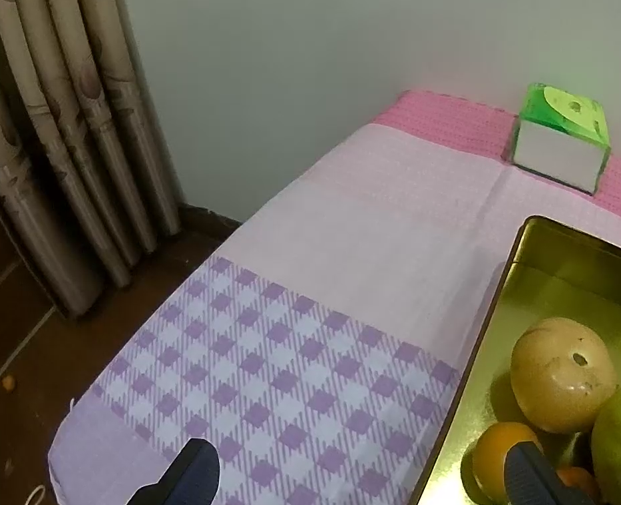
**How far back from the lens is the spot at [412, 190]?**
353 mm

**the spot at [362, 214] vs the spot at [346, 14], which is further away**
the spot at [346, 14]

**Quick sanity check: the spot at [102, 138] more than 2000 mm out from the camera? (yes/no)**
no

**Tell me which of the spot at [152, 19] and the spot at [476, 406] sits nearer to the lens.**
the spot at [476, 406]

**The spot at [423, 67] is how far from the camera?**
508 mm

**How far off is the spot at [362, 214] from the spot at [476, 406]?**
180 mm

